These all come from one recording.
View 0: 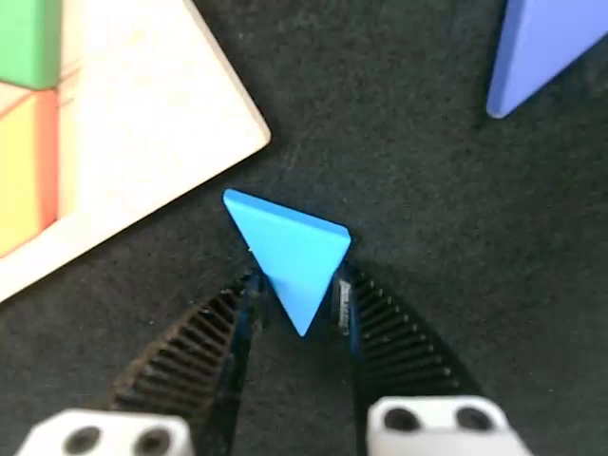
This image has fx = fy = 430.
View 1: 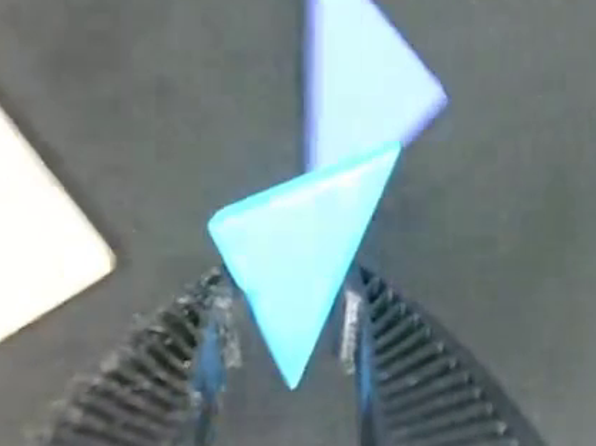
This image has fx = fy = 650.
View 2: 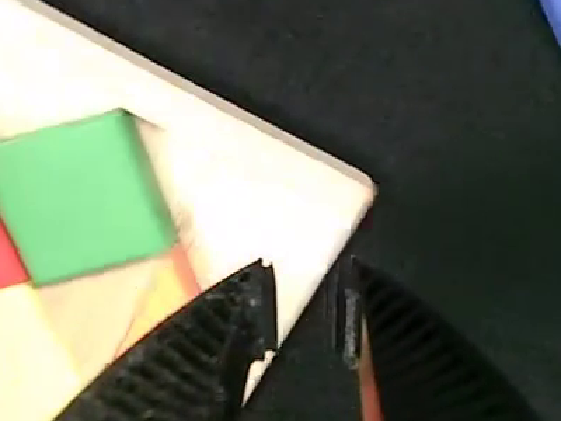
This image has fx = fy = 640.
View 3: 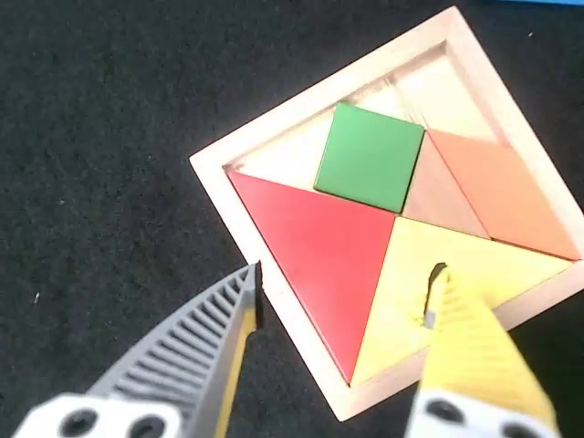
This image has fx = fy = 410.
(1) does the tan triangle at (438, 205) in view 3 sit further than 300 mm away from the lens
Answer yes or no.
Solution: no
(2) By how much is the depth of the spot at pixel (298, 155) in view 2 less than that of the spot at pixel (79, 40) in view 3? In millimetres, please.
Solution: 31 mm
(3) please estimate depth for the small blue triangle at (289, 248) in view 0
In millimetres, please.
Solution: approximately 117 mm
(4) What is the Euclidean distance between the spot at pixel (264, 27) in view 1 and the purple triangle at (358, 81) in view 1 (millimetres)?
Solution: approximately 27 mm
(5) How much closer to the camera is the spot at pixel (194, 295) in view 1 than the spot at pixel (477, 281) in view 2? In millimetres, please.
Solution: 43 mm
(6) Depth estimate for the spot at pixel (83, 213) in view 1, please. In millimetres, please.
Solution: approximately 164 mm
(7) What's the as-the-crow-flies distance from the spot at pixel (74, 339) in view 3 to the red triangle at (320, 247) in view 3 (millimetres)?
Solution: approximately 109 mm
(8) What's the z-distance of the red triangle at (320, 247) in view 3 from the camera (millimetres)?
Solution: approximately 162 mm
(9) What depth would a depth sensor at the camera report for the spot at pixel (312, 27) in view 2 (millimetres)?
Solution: approximately 142 mm
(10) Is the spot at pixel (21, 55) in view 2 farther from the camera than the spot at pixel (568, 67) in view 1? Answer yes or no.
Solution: no
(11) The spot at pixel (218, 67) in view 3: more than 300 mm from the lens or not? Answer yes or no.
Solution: no
